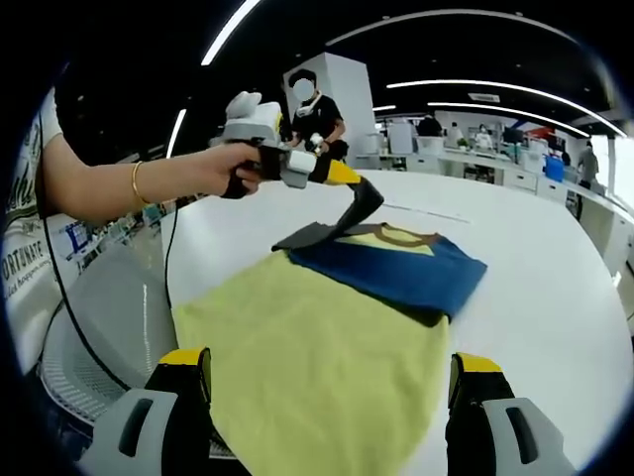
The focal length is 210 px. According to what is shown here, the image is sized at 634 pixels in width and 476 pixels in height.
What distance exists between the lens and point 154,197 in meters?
0.188

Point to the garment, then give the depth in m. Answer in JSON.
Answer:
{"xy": [326, 337], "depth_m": 0.207}

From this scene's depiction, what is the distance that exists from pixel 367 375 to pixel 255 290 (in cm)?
20.7

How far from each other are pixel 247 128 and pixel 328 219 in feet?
1.153

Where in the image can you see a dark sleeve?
[312,237]

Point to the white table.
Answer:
(554, 297)

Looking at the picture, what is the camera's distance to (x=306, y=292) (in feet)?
0.909

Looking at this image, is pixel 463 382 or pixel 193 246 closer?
pixel 463 382

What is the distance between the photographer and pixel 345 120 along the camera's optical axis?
2.621m

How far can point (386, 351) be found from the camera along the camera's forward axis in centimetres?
17.8

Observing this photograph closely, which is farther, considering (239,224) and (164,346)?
(239,224)

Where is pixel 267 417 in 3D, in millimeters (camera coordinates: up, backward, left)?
(-139, -136, 50)

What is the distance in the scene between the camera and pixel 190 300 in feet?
1.017

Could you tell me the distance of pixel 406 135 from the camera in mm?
2164

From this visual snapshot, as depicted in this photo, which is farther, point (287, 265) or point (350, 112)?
point (350, 112)

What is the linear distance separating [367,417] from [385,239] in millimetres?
311

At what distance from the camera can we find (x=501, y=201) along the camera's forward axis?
1.691ft

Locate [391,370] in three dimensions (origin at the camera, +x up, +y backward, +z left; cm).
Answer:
(-10.1, -15.9, -5.7)

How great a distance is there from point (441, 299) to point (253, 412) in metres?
0.229

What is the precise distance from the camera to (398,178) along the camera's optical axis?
89.6 centimetres
